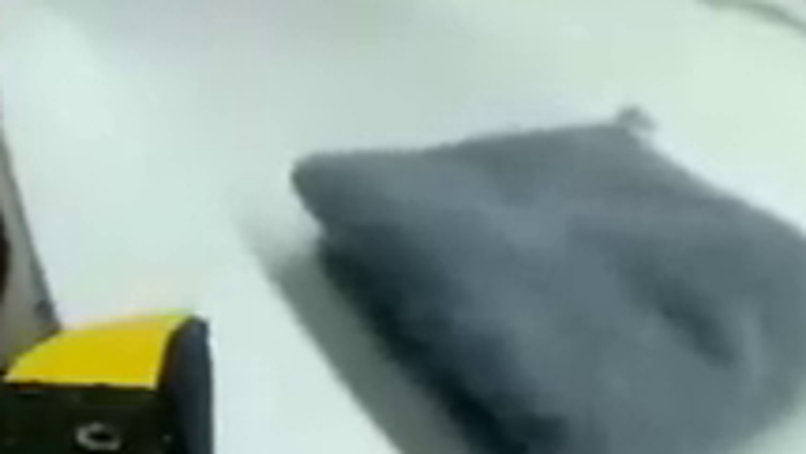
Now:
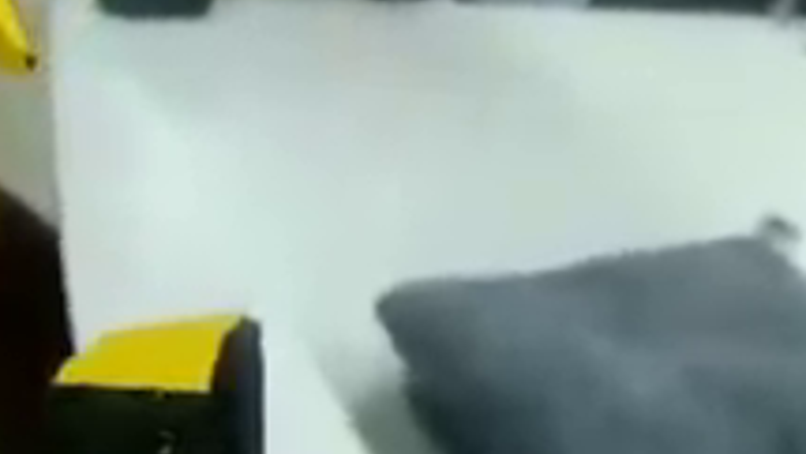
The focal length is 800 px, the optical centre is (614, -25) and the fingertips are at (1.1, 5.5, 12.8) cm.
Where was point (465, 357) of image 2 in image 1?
[371, 210]
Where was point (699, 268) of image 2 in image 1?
[571, 149]
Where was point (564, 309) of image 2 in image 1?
[458, 177]
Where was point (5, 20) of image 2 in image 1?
out of view
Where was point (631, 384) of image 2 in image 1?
[517, 237]
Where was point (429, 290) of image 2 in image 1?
[337, 161]
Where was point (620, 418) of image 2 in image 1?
[508, 261]
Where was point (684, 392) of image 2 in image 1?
[563, 242]
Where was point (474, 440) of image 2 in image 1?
[383, 277]
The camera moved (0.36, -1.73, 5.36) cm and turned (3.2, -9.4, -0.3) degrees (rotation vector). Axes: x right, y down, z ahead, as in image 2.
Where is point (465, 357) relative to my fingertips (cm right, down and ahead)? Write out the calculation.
Same point in image 1: (371, 210)
Lens distortion: too large to triangulate
Depth ≈ 23.0 cm
Right of the camera ≈ -4.8 cm
Down from the camera ≈ 12.1 cm
Offset = (right, down, depth) - fingertips = (-4.8, 12.1, 23.0) - (1.1, 5.5, 12.8) = (-5.9, 6.6, 10.2) cm
Between the fingers? no
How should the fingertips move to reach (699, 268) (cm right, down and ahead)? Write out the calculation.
Same point in image 1: (571, 149)
Lens distortion: too large to triangulate
Depth ≈ 31.6 cm
Right of the camera ≈ 3.5 cm
Down from the camera ≈ 12.2 cm
Offset = (right, down, depth) - fingertips = (3.5, 12.2, 31.6) - (1.1, 5.5, 12.8) = (2.4, 6.7, 18.8) cm
Between the fingers? no
